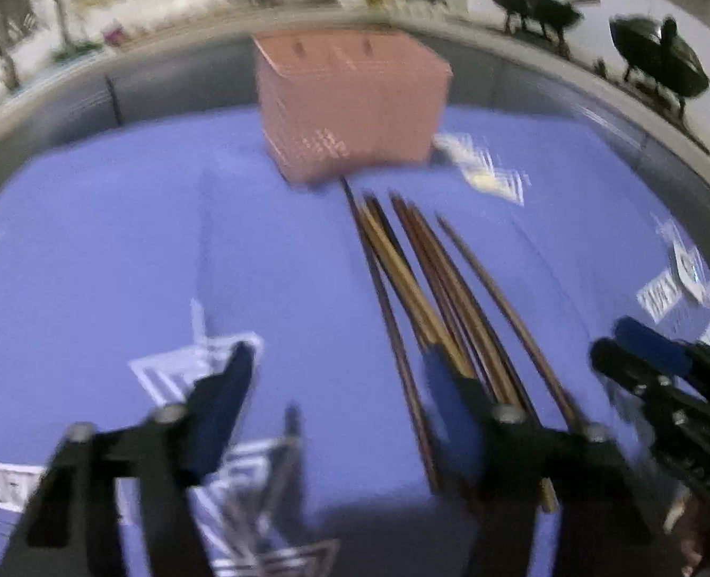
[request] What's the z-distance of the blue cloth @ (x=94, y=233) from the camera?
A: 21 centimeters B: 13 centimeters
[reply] A
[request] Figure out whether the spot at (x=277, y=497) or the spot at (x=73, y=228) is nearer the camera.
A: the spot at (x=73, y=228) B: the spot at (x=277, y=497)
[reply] B
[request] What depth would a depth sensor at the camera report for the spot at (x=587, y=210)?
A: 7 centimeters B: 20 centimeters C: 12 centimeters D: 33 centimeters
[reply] D
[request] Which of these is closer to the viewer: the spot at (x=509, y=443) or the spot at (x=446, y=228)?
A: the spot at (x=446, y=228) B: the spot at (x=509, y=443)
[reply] B
